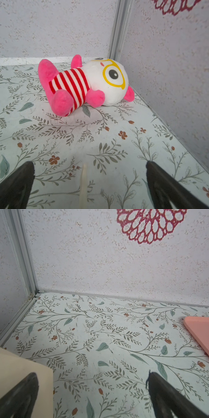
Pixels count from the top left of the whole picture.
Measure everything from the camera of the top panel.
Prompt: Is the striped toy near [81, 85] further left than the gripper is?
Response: Yes

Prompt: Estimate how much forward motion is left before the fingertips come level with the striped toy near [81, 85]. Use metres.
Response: Something like 0.156 metres.

